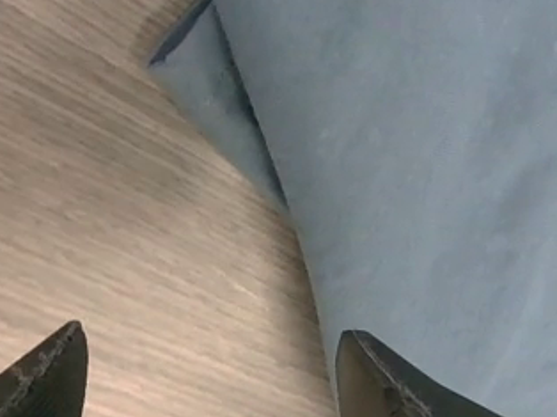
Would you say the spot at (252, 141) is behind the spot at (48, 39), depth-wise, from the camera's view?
yes

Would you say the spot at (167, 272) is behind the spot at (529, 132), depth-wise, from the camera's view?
no

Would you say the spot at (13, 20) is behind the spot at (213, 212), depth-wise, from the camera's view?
no

